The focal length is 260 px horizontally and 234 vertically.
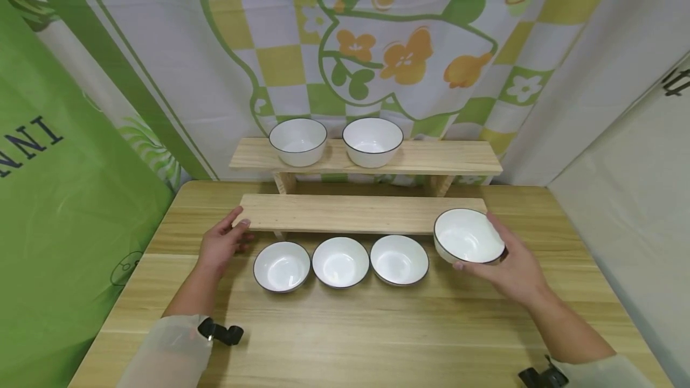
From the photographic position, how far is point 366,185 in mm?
732

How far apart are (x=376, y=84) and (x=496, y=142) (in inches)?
12.58

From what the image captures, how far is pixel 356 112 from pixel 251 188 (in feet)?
1.313

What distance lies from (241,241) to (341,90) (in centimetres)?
41.2

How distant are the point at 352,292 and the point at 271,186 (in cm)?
38.5

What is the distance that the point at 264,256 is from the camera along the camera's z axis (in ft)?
1.736

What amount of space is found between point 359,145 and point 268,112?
0.199 metres

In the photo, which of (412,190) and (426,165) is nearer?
(426,165)

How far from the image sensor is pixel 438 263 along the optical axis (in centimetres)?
56.5

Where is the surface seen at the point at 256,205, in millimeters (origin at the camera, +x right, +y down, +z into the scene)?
(-190, 30, 589)

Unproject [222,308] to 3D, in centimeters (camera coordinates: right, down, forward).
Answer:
(-23.6, 25.5, 52.1)

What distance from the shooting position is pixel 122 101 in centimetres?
55.7

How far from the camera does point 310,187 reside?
2.440 ft

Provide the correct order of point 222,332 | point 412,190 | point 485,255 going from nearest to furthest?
point 222,332 → point 485,255 → point 412,190

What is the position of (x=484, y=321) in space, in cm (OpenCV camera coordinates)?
(27.1, 26.7, 49.2)

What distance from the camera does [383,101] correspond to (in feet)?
1.666

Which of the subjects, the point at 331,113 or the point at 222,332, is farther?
the point at 331,113

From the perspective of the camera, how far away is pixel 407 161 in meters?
0.528

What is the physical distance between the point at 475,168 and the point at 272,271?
1.533 feet

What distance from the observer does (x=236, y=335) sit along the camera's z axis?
1.453ft

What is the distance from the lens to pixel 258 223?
56.2cm

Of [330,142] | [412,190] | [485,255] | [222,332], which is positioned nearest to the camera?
[222,332]
